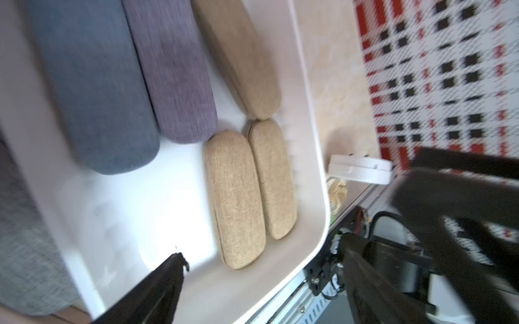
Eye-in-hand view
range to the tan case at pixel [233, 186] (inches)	8
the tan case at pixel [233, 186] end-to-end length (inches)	6
